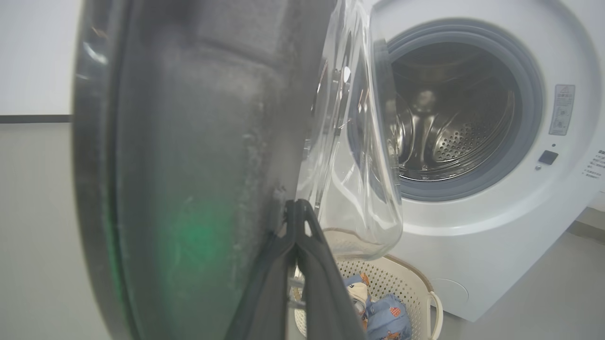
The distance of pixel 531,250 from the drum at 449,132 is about 0.277 metres.
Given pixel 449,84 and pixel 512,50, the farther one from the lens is pixel 449,84.
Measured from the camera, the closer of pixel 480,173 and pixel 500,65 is pixel 500,65.
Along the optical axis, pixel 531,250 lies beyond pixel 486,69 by 0.058 metres.
